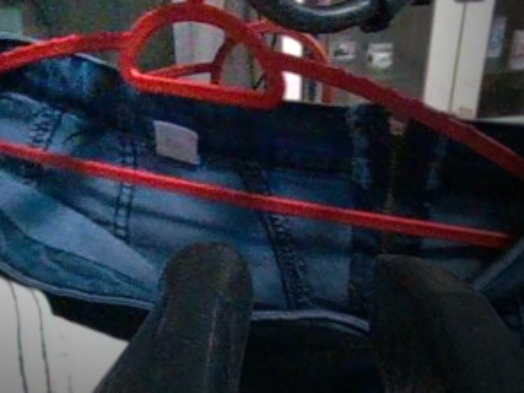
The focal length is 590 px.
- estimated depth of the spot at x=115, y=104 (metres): 0.282
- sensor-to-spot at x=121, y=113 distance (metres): 0.284
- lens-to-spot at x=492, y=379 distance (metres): 0.064
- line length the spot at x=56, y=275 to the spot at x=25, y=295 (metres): 0.085
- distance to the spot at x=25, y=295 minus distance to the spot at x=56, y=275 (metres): -0.083
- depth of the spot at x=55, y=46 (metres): 0.258
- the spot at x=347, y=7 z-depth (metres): 0.137
